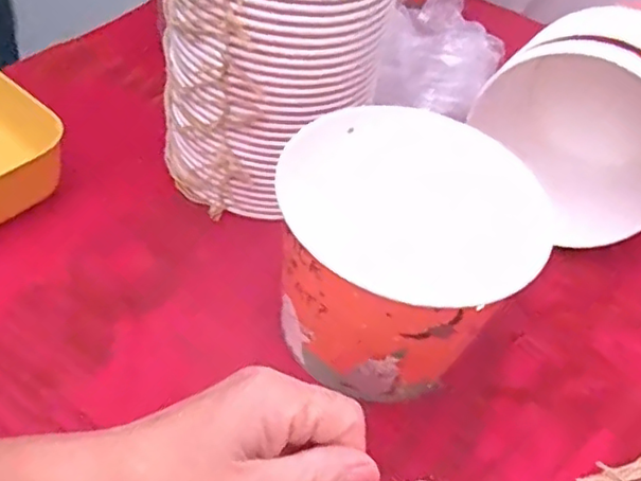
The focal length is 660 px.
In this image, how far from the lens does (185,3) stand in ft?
1.404

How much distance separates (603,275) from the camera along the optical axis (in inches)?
22.29

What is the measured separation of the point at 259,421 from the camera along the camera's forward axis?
257 millimetres

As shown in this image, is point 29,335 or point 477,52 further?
point 477,52

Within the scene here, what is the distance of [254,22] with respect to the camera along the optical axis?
0.415m

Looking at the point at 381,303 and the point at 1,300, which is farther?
the point at 1,300

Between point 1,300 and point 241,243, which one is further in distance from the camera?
point 241,243

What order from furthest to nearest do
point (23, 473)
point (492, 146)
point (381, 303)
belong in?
point (492, 146) > point (381, 303) > point (23, 473)

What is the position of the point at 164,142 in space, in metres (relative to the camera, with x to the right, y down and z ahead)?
(-0.139, -0.087, 0.581)

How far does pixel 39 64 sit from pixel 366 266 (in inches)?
18.52

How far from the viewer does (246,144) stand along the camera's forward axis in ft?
1.606

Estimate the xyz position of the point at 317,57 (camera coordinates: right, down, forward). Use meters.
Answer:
(-0.002, -0.125, 0.450)

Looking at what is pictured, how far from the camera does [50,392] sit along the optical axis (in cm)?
42.2

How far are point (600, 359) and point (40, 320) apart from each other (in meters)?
0.420

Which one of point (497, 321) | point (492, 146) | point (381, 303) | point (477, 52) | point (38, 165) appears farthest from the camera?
point (477, 52)

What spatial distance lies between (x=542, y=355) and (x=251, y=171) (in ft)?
0.882

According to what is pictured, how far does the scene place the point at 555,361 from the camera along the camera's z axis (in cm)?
51.6

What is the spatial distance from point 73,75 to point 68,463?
462 millimetres

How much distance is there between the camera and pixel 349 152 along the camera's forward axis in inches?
16.79

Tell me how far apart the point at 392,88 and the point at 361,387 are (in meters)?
0.280

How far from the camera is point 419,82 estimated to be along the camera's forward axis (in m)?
0.574

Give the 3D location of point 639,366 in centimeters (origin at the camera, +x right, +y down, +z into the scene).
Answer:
(24.8, 9.8, 51.8)

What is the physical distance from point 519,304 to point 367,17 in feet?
0.847
